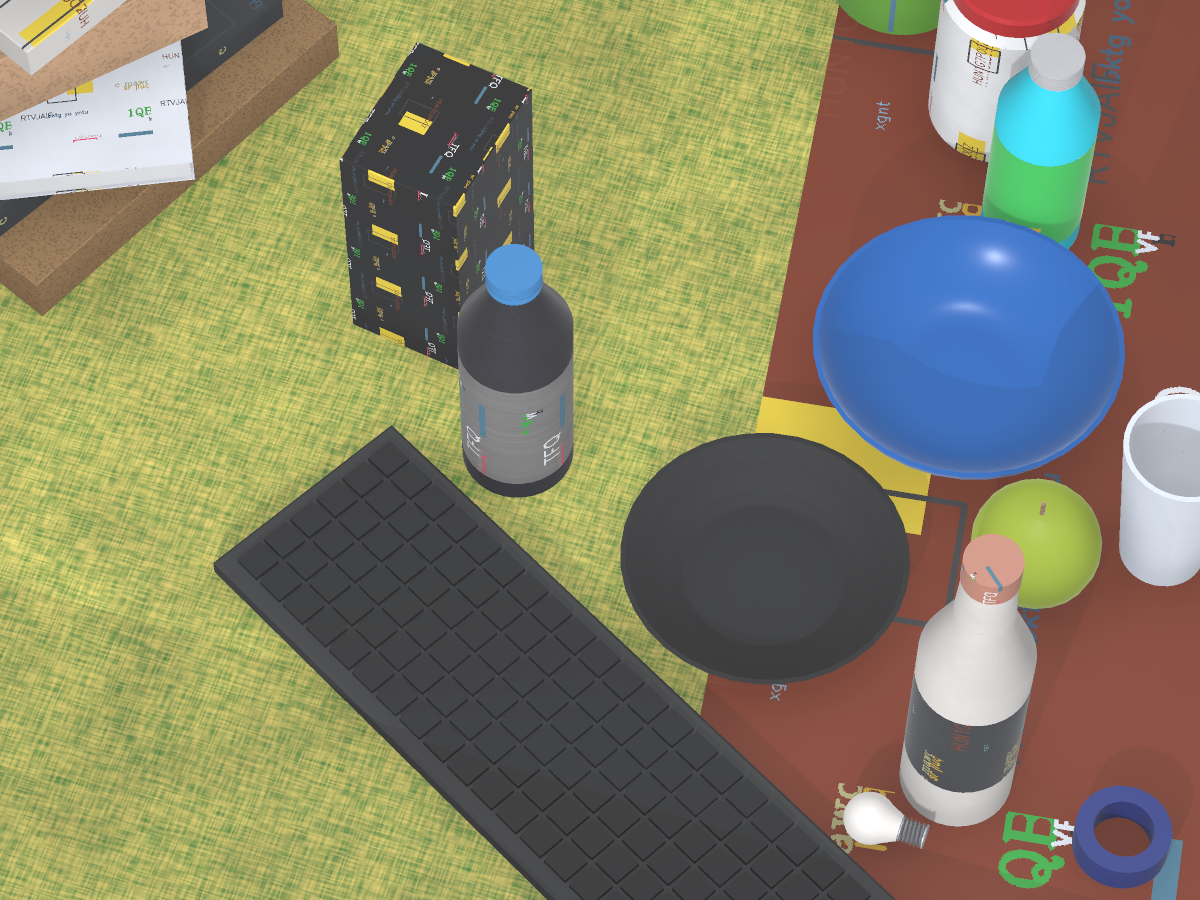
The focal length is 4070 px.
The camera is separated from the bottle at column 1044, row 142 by 7.4 ft.
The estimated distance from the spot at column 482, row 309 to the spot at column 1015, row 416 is 1.1 ft.
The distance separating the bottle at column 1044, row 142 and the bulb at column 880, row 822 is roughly 1.3 ft.
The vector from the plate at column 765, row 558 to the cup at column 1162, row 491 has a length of 0.8 ft.
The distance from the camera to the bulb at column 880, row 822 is 7.0 ft.
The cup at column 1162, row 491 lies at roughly 7.0 ft from the camera.
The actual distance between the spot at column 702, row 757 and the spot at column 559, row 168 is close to 1.3 ft.
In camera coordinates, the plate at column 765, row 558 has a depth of 7.3 ft.
